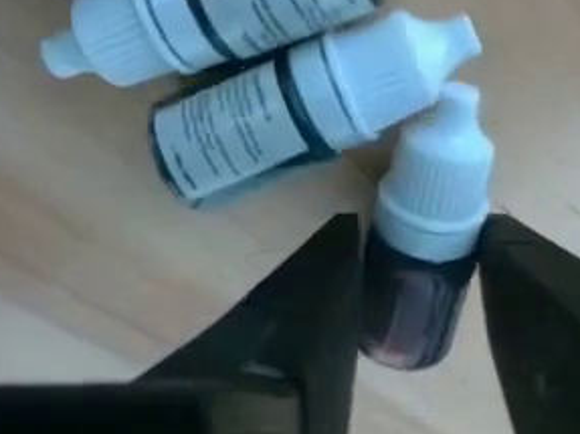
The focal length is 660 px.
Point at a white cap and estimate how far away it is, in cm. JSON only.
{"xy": [435, 188], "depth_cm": 9.7}
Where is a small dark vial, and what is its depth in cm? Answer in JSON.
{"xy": [417, 291], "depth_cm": 10.3}
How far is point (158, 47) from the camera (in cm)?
8.7
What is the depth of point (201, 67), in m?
0.09
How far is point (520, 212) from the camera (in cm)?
11.7
